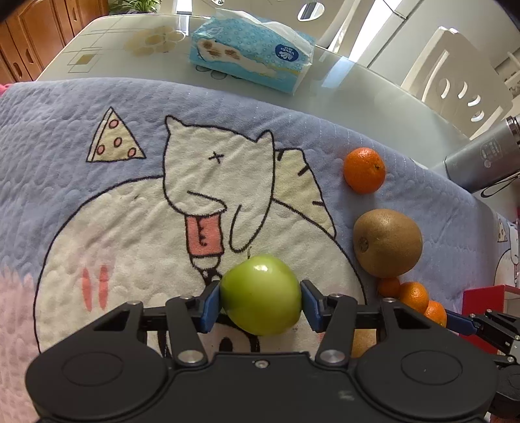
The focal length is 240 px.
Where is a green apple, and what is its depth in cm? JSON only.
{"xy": [260, 294], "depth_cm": 12.3}
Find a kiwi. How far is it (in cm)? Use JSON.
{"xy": [387, 238], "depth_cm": 16.4}
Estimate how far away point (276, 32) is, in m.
0.197
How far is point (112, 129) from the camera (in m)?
0.166
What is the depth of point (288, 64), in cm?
21.4
